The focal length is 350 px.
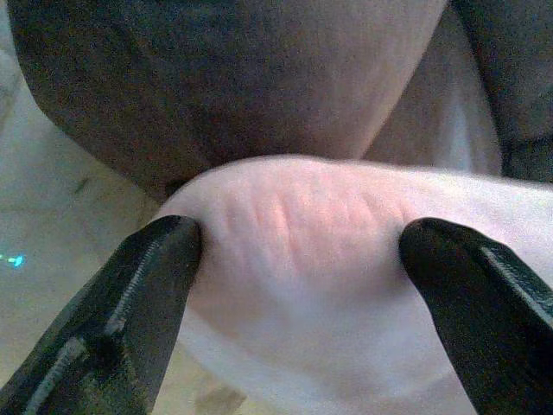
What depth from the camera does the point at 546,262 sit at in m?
0.110

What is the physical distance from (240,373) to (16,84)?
0.643 m

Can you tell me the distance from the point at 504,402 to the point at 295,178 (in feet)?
0.232

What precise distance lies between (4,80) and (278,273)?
65.9 cm

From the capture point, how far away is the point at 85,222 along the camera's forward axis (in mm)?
617

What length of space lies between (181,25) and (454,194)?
11.1cm

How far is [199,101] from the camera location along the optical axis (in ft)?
0.479

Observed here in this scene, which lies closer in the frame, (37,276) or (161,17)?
(161,17)

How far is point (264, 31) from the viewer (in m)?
0.128

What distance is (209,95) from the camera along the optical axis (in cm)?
14.3

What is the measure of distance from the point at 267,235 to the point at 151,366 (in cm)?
4.1

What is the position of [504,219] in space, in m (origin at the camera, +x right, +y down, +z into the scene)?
(0.075, 0.005, 0.114)

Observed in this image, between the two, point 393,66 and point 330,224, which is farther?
point 393,66

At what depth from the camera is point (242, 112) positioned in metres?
0.148

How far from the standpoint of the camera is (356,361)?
0.110 m

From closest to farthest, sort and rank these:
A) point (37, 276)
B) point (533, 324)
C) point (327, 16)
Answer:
point (533, 324)
point (327, 16)
point (37, 276)

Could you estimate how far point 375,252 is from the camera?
9.8cm

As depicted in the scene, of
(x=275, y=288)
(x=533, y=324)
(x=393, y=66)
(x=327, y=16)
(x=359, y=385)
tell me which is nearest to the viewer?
(x=533, y=324)

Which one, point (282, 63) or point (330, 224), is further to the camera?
point (282, 63)

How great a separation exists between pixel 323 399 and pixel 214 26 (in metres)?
0.140

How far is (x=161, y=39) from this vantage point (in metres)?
0.128

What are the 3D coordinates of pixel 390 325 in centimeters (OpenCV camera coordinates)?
(3.3, 3.6, 10.2)

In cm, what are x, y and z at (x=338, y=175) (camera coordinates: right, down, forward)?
(1.9, -0.9, 10.9)
